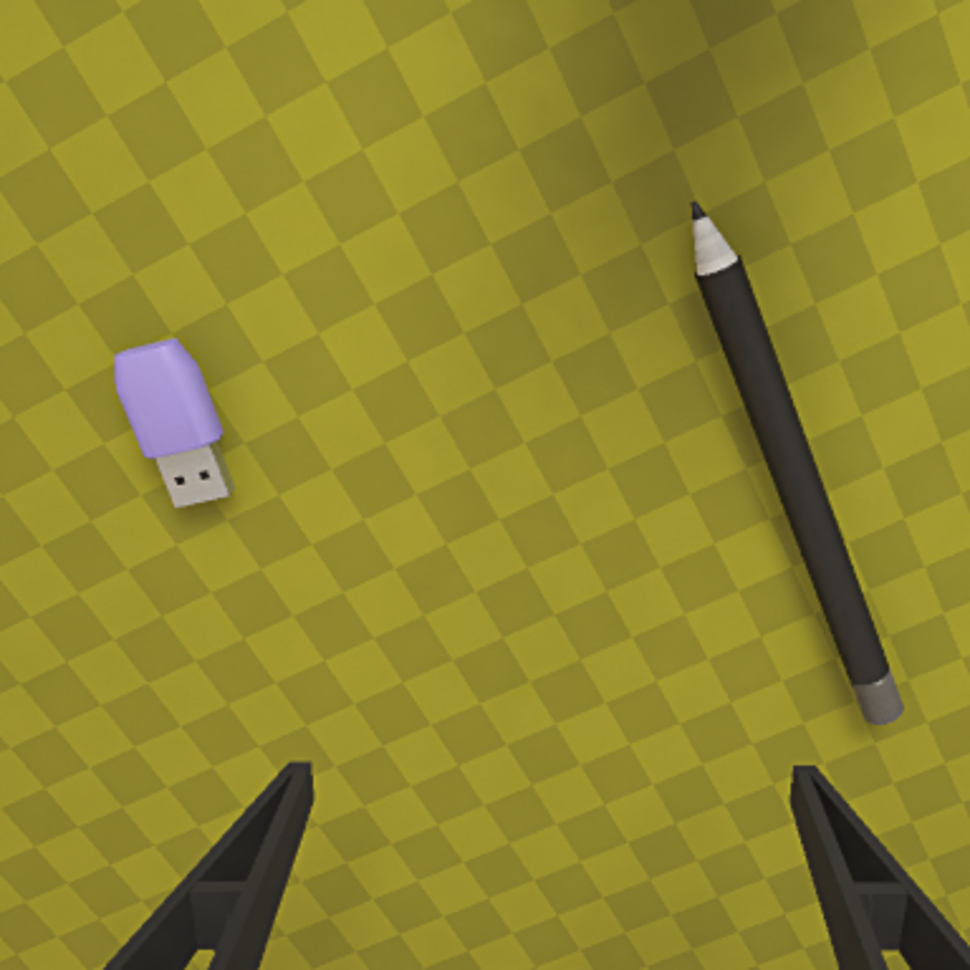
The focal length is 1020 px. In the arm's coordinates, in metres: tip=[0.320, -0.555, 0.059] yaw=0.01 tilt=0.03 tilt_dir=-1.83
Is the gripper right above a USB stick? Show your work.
USB stick: pixel (175, 420)
Going straight down, the gripper lands at: (558, 589)
Error right in the picture: about -0.077 m
Error up in the picture: about 0.042 m
Picture right, in the arm's axes = (cos(yaw), sin(yaw)) = (cos(0.01), sin(0.01)) = (1.000, 0.010)
Picture up, in the arm's axes = (-sin(yaw), cos(yaw)) = (-0.010, 1.000)
Move = error right * picture right + error up * picture up = -0.077 * (1.000, 0.010) + 0.042 * (-0.010, 1.000) = (-0.077, 0.041) m
Goal = tip + move = (0.320, -0.555) + (-0.077, 0.041) = (0.243, -0.514) m
Distance to move = sqrt((-0.077)^2 + 0.041^2) = 0.087 m
Lined up (within 0.02 m)? 0.087 >= 0.02, so no
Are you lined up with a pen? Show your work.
Pen: pixel (794, 468)
Going straight down, the gripper lands at: (558, 589)
Error right in the picture: about 0.047 m
Error up in the picture: about 0.034 m
Picture right, in the arm's axes = (cos(yaw), sin(yaw)) = (cos(0.01), sin(0.01)) = (1.000, 0.010)
Picture up, in the arm's axes = (-sin(yaw), cos(yaw)) = (-0.010, 1.000)
Move = error right * picture right + error up * picture up = 0.047 * (1.000, 0.010) + 0.034 * (-0.010, 1.000) = (0.047, 0.034) m
Goal = tip + move = (0.320, -0.555) + (0.047, 0.034) = (0.367, -0.521) m
Distance to move = sqrt(0.047^2 + 0.034^2) = 0.058 m
Lined up (within 0.02 m)? 0.058 >= 0.02, so no
